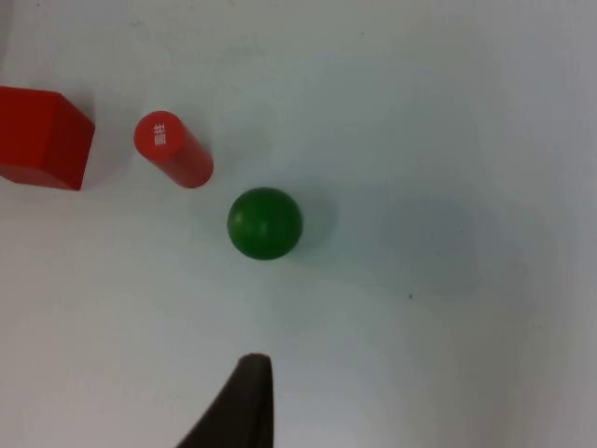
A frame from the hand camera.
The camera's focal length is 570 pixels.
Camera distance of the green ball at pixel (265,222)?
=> 32 centimeters
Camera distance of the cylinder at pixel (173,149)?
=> 31 centimeters
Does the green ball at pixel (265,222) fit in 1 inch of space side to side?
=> no
